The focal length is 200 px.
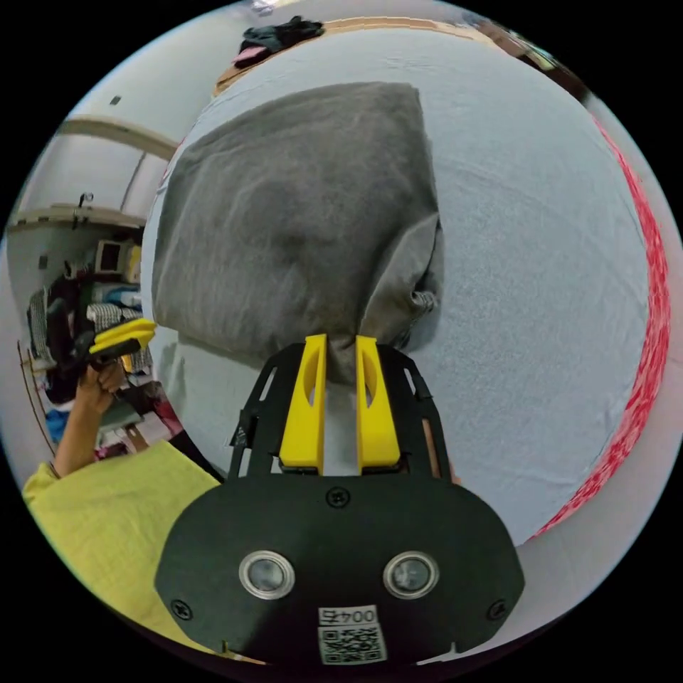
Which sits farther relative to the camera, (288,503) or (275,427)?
(275,427)

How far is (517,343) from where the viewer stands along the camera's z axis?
132 mm

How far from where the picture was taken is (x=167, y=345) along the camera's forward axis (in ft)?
0.84

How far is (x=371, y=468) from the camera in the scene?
0.198 ft

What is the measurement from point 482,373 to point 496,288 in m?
0.07

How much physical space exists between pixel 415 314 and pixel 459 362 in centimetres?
6.3

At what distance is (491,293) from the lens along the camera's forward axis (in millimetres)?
133

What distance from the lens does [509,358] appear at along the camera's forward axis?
0.14 meters

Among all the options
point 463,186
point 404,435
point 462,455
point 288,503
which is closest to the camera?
point 288,503

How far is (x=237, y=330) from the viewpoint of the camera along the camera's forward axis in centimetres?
16.8

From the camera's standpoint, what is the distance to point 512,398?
139mm

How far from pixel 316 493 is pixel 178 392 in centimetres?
34.8

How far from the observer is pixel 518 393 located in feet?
0.45

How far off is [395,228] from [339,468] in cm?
23.6

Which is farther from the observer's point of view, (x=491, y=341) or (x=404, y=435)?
(x=491, y=341)

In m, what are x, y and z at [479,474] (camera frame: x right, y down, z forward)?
(0.147, 0.136, 0.157)

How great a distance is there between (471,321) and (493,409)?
0.08 meters

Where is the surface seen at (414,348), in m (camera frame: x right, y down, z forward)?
(0.060, 0.001, 0.158)

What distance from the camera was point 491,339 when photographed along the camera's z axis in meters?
0.14

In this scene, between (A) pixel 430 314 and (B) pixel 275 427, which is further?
(A) pixel 430 314

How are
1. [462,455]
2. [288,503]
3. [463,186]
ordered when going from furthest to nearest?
[462,455], [463,186], [288,503]

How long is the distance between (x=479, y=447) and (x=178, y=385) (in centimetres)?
42.2

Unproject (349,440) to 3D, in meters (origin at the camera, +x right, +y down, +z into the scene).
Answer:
(0.007, 0.093, 0.188)
